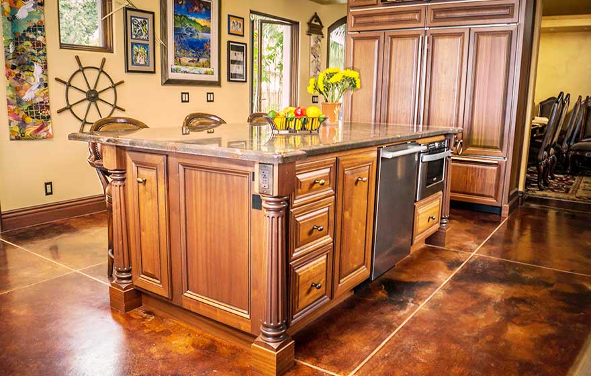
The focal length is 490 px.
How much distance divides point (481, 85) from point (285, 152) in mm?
3390

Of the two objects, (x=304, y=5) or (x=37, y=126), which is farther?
(x=304, y=5)

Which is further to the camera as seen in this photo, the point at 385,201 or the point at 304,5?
the point at 304,5

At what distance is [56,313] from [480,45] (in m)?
4.05

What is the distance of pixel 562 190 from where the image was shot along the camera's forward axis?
19.7ft

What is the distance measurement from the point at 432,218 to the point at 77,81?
3.17 metres

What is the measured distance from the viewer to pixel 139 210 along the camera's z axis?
2.39m

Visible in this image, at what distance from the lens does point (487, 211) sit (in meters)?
4.80

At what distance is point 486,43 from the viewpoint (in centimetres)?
449

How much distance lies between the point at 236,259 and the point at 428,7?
364 cm

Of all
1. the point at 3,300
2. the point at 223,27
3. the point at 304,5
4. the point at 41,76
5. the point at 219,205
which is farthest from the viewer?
the point at 304,5

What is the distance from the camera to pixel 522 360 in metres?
2.09

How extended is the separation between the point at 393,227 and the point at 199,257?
4.03 ft

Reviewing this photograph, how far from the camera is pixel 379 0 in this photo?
195 inches

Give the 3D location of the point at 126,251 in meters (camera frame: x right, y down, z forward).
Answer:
(-0.85, 0.32, 2.48)

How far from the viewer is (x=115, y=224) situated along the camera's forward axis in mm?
2457

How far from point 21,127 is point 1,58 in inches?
21.3

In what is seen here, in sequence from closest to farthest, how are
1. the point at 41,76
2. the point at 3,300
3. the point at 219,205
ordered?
the point at 219,205 → the point at 3,300 → the point at 41,76

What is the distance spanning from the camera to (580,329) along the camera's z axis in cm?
239

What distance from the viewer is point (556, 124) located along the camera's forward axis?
611 cm

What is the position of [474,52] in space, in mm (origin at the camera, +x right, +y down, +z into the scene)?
(1656, -1258, 4551)

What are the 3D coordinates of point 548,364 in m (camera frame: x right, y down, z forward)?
(1.06, 0.74, 2.07)
